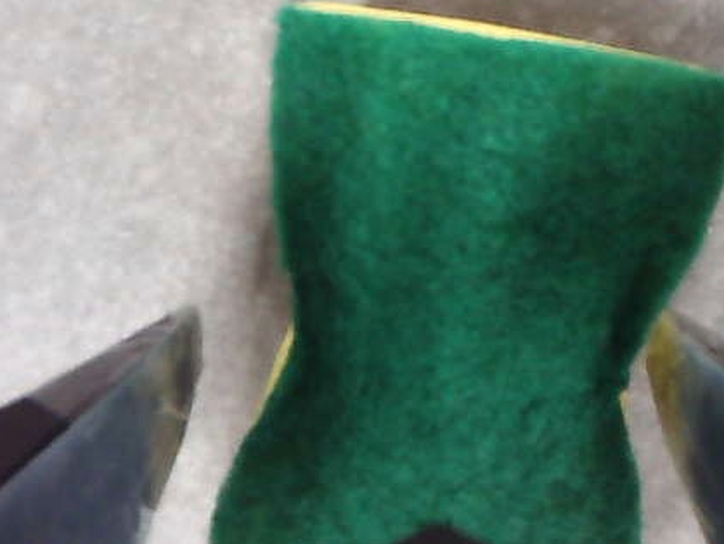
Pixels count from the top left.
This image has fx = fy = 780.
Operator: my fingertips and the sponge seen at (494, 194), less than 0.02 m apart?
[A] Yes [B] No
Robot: [B]
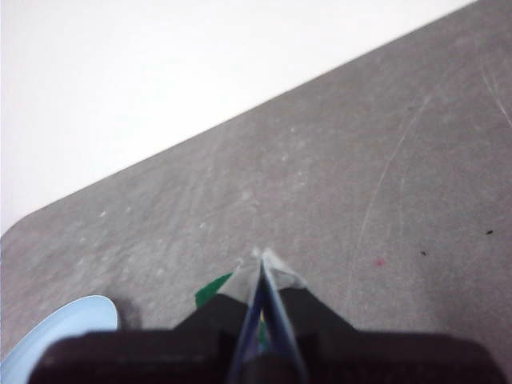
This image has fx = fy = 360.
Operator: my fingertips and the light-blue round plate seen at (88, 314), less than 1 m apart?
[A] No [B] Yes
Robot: [B]
